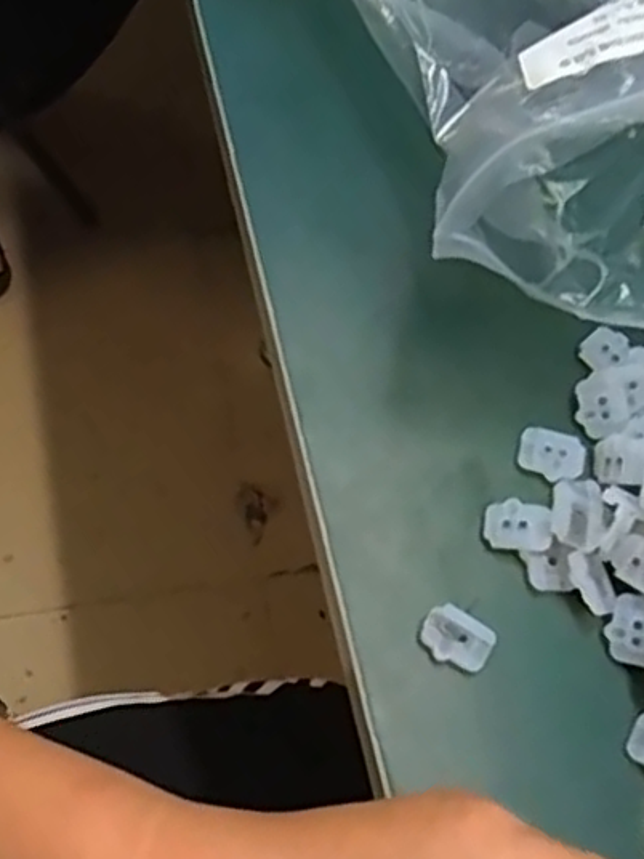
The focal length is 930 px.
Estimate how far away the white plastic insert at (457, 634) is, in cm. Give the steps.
Opposite edges: (423, 620), (488, 658)
True span ≈ 2.4 cm
Apparent span = √((488 - 423)² + (658 - 620)²) = 75 px
Depth = focal length · true span / apparent span = 930 · 2.4 / 75 = 29.8 cm
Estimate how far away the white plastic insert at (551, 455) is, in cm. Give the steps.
Opposite edges: (517, 454), (587, 454)
True span ≈ 2.5 cm
Apparent span = 587 - 517 = 70 px
Depth = focal length · true span / apparent span = 930 · 2.5 / 70 = 33.2 cm
